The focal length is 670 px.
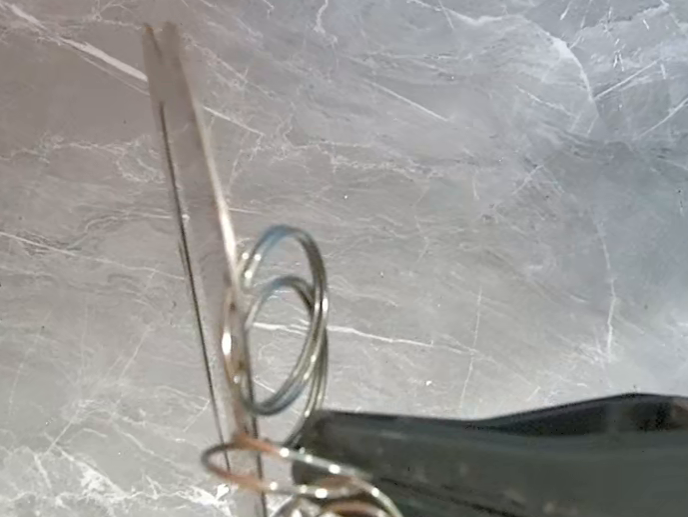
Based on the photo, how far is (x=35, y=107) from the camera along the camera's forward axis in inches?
16.53

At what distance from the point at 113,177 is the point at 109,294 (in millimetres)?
68

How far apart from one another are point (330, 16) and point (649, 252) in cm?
26.9

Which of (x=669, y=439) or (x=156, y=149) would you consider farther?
(x=156, y=149)

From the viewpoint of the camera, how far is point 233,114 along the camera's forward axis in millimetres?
439

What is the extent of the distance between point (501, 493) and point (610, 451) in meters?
0.01

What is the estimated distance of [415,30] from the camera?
0.48 metres

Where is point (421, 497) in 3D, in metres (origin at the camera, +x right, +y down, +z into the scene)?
(0.010, 0.029, 0.086)

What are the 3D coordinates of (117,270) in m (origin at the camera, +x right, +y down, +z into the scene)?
(-0.132, 0.008, 0.403)

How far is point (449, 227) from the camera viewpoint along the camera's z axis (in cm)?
44.3

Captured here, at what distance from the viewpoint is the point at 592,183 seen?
46.9cm

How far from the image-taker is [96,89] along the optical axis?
429mm

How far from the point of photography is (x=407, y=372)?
0.41 metres

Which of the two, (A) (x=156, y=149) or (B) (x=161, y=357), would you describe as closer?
(B) (x=161, y=357)

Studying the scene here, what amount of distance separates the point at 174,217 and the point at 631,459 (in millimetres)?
365

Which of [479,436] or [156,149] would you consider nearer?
[479,436]

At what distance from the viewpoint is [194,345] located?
1.308 ft

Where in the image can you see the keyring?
(190, 157)
